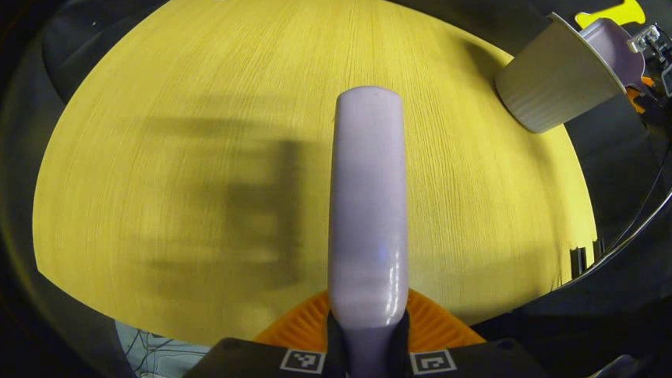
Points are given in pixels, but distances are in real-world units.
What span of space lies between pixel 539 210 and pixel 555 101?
0.23 m

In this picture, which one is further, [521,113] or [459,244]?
[521,113]

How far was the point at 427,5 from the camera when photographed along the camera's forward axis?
412 mm

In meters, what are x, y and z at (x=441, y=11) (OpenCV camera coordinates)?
(0.243, -0.494, 0.420)

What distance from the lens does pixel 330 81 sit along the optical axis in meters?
0.29

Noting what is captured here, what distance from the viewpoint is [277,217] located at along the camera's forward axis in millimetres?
220

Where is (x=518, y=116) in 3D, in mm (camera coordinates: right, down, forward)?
(355, -159, 372)

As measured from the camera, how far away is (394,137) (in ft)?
0.40

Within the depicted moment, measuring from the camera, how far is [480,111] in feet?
1.16

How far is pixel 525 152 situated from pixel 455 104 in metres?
0.18

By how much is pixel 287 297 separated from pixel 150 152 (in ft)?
0.69

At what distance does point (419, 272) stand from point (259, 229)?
16.4 cm

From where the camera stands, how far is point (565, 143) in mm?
440

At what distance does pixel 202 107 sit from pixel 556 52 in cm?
54.0

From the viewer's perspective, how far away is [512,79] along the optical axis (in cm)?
35.2

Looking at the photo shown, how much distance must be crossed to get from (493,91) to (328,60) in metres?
0.34

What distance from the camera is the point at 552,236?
0.31m

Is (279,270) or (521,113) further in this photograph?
(521,113)

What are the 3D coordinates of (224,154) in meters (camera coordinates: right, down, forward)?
(-0.111, -0.036, 0.226)

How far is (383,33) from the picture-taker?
1.177 feet

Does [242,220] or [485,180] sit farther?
[485,180]
